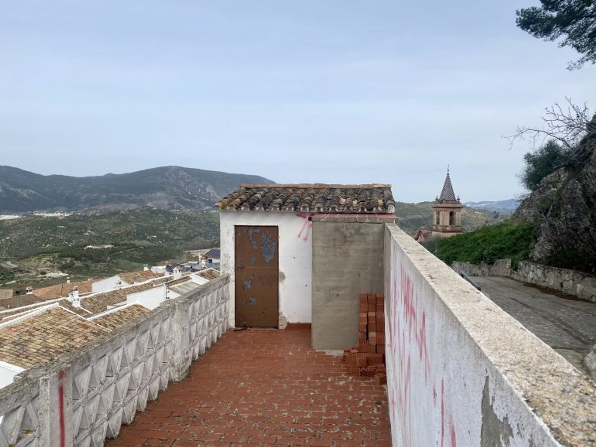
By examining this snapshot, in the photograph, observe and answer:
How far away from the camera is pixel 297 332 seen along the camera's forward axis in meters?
8.38

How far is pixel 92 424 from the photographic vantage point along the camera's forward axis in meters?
3.93

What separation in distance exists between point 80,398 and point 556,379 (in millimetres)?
3809

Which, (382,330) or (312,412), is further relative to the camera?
(382,330)

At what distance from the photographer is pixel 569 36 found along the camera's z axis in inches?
631

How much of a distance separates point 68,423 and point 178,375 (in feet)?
8.47

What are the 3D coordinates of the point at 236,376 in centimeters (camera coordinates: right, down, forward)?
(-91, 226, 634)

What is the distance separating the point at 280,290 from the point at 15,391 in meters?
6.05

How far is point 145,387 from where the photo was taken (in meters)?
5.11

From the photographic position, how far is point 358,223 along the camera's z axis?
24.3 ft

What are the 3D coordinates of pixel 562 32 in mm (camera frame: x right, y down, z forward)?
(10050, -7253, 16234)

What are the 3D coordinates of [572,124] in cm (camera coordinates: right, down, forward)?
(644, -232, 1004)

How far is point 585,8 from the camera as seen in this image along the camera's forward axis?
15.4 metres

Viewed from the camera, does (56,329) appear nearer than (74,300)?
Yes

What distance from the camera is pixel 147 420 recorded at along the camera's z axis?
490 cm

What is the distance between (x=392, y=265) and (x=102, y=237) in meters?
82.5

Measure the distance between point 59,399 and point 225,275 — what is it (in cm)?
521

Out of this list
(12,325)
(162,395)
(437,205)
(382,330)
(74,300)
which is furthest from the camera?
(437,205)

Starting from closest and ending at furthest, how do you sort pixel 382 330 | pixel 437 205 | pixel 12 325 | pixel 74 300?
pixel 382 330 → pixel 12 325 → pixel 74 300 → pixel 437 205

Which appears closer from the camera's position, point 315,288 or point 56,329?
point 315,288

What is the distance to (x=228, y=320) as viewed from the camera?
870cm

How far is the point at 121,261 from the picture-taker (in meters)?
62.3

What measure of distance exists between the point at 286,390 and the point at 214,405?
39.6 inches
